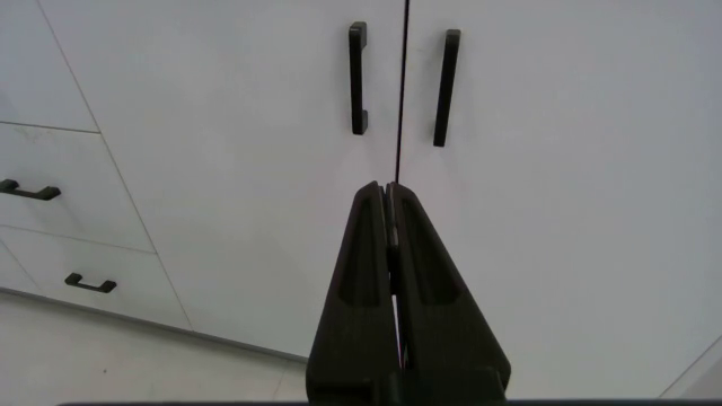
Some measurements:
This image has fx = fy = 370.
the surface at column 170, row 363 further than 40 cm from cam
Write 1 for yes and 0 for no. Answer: 1
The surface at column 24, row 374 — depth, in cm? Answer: 77.4 cm
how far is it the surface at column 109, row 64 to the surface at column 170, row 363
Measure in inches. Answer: 24.3 in
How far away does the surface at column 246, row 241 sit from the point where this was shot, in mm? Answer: 524 mm
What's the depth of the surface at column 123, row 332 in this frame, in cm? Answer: 82.6 cm
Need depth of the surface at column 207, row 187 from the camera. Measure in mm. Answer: 480 mm
